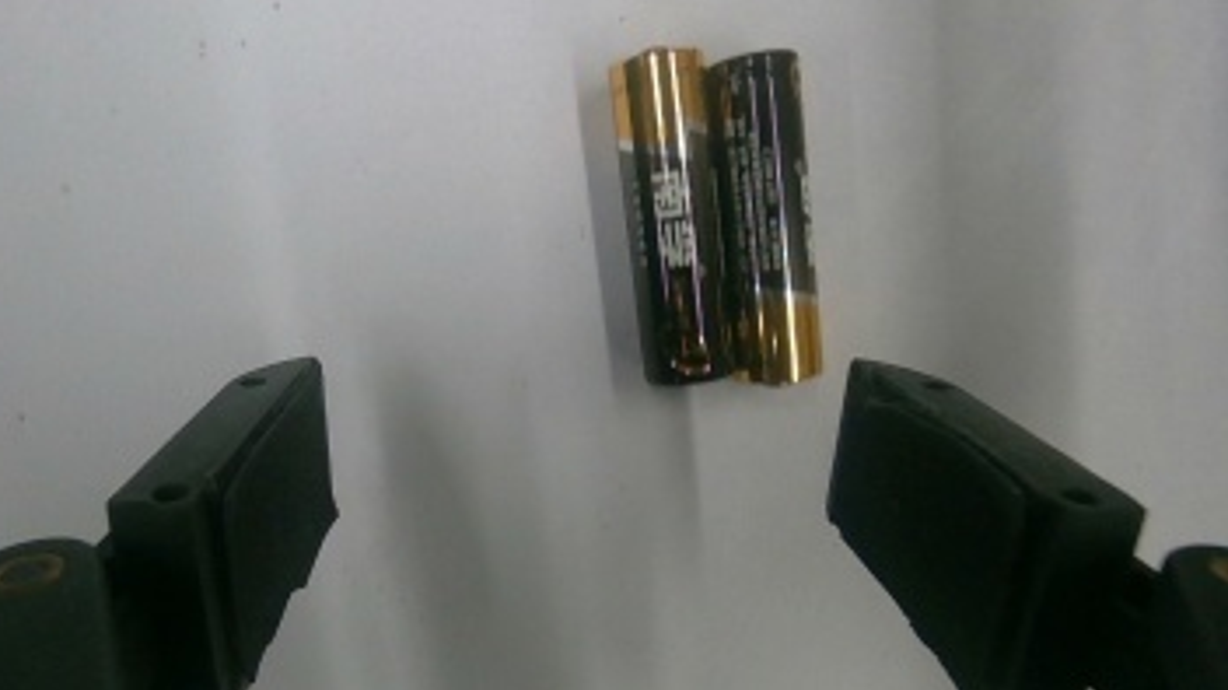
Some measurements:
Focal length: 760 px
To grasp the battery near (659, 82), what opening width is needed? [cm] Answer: It measures about 1.3 centimetres.
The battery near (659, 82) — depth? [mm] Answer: Looks like 109 millimetres.
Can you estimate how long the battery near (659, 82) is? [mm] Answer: It comes to about 48 millimetres.
